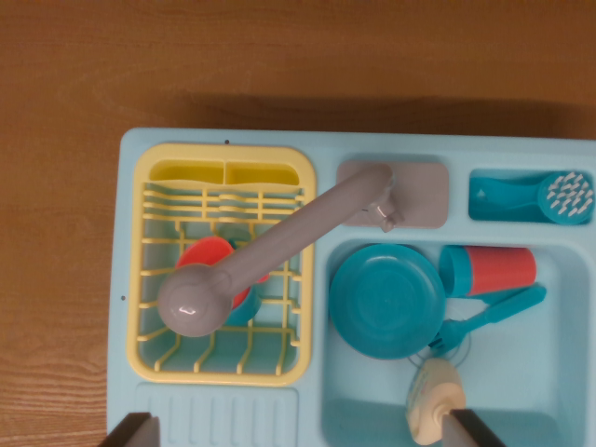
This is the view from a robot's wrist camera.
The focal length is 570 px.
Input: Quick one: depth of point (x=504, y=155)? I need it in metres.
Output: 0.438 meters from the camera.
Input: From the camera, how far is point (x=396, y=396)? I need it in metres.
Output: 0.494 meters.
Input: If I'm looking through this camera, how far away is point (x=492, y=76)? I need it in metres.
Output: Estimated at 0.539 meters.
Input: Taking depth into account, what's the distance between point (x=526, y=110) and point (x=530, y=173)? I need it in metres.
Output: roughly 0.120 meters
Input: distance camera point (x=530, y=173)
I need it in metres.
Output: About 0.445 meters.
